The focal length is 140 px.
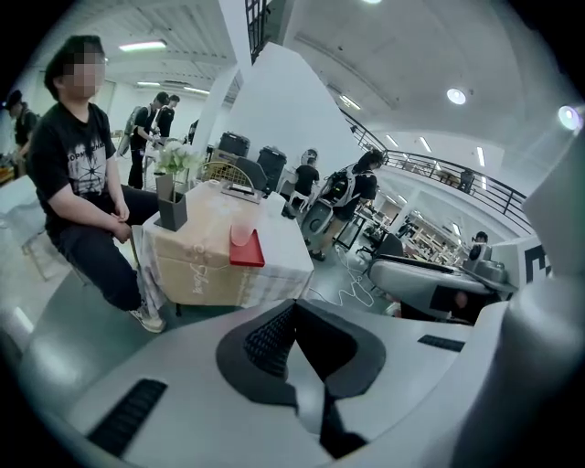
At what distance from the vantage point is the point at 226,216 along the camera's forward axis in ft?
1.842

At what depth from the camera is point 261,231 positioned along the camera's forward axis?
580mm

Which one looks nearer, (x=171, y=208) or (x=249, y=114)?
(x=171, y=208)

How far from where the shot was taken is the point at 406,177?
3.731 meters

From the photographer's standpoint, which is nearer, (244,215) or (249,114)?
(244,215)

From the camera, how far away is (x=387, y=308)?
1.549 meters

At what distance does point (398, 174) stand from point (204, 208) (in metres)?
5.699

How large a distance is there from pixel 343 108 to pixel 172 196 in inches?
213.86

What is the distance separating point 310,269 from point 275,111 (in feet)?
11.574

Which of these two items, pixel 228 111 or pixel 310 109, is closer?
pixel 228 111

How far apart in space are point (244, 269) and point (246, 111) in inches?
136.14

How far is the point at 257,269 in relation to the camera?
1.440ft

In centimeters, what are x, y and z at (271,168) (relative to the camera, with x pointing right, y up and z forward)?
(-44.1, 134.1, 270.2)

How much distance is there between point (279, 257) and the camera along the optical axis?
489mm

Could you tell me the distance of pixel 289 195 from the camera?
11.627 ft

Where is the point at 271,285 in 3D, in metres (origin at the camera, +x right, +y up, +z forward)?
(-0.079, -0.197, 0.490)

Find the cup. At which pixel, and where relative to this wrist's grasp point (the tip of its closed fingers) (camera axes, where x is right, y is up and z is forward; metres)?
(240, 235), offset (-0.178, 0.045, 0.322)

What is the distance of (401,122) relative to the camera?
292.8 cm
